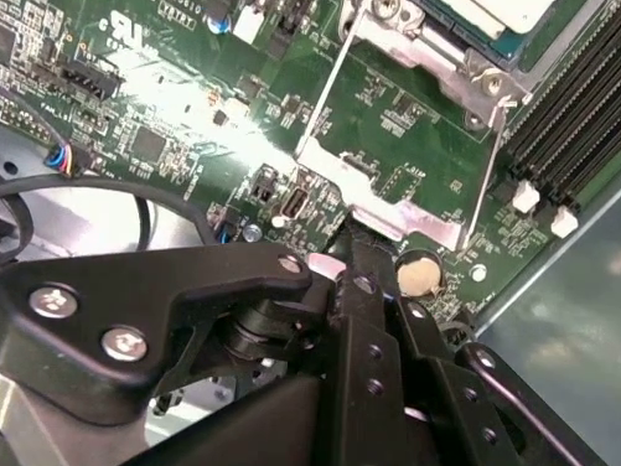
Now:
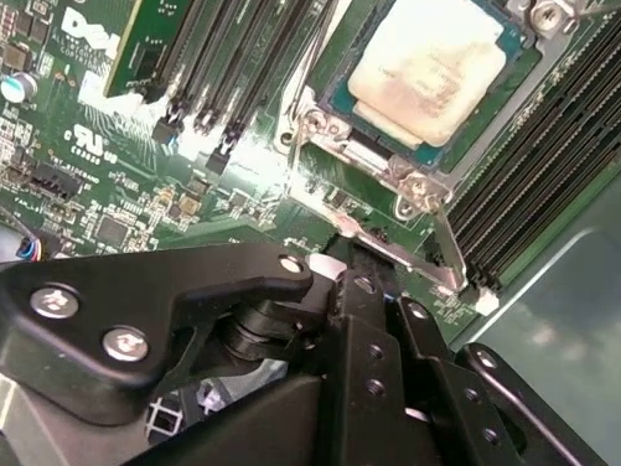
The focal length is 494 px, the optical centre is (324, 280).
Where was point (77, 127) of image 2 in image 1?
[114, 14]
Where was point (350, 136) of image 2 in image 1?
[422, 24]
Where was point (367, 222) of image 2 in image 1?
[433, 132]
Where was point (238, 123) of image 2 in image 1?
[298, 6]
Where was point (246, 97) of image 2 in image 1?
out of view
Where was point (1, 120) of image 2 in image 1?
[28, 6]
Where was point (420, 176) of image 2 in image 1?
[498, 72]
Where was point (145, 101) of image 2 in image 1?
out of view
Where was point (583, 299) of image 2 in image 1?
out of view
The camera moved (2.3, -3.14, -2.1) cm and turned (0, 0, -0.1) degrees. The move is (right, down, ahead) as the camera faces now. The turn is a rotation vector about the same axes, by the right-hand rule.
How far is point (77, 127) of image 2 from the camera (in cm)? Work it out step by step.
In image 1: (114, 14)
Lens distortion: small
Corrected for the turn = (114, 14) rotated by (0, 0, 0.1) degrees = (114, 14)
Disparity in y = 14 - 127 = -113 px
Pixels from centre = 14 - 280 = -266 px
Depth = (focal length * move down - pixels from centre * move ahead) / disparity = (494 * (-3.14) - (-266) * (-2.1)) / (-113) = (-1551.16 - 558.6) / (-113) = -2109.76 / (-113) = 18.7 cm
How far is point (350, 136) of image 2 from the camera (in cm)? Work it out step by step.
In image 1: (422, 24)
Lens distortion: small
Corrected for the turn = (422, 24) rotated by (0, 0, 0.1) degrees = (422, 24)
Disparity in y = 24 - 136 = -112 px
Pixels from centre = 24 - 280 = -256 px
Depth = (focal length * move down - pixels from centre * move ahead) / disparity = (494 * (-3.14) - (-256) * (-2.1)) / (-112) = (-1551.16 - 537.6) / (-112) = -2088.76 / (-112) = 18.6 cm
